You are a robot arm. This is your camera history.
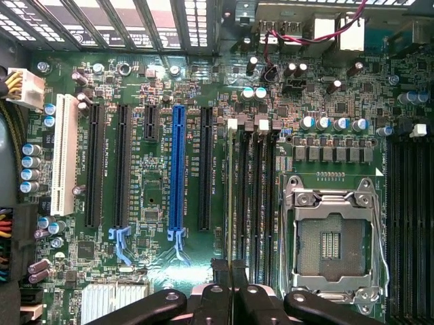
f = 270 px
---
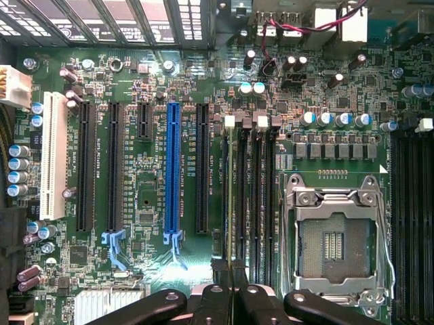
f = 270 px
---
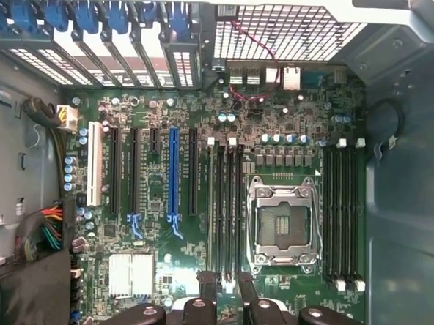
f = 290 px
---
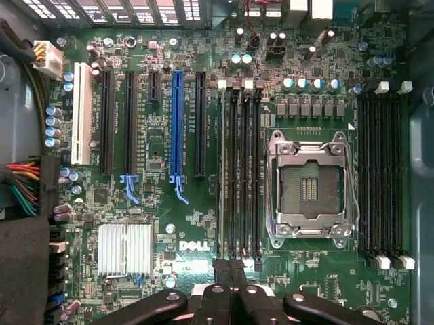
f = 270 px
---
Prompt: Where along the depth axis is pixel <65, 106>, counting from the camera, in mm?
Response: 233

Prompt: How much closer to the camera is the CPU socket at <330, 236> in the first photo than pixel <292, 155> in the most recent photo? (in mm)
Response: 33

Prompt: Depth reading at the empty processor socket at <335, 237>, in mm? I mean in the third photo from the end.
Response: 193

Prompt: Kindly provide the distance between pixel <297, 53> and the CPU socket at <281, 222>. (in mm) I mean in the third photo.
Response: 170

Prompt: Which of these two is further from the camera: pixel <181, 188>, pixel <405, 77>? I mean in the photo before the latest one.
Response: pixel <181, 188>

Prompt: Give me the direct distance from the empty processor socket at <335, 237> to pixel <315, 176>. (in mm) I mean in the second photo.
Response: 47

